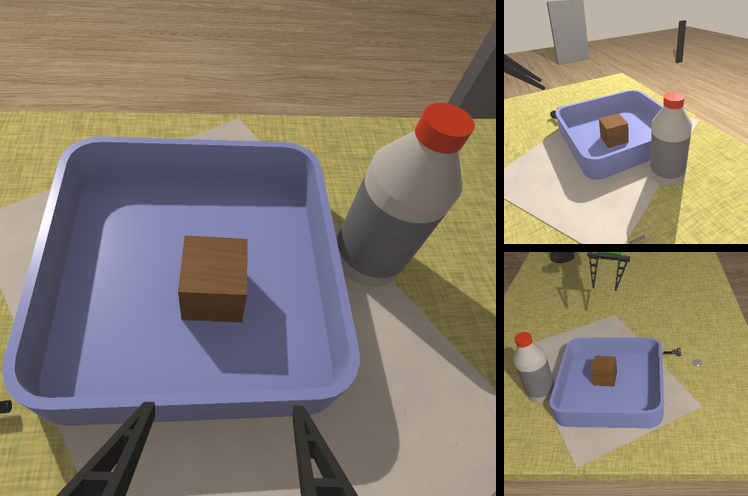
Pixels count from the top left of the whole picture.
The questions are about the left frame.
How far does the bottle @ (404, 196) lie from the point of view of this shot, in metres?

Around 0.261 m.

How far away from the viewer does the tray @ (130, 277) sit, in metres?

Around 0.331 m.

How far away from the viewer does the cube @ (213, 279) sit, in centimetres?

Around 28.3 cm.

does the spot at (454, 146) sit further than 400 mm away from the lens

No.

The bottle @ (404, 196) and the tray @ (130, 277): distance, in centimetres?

Around 21.3 cm.

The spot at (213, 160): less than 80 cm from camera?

Yes.

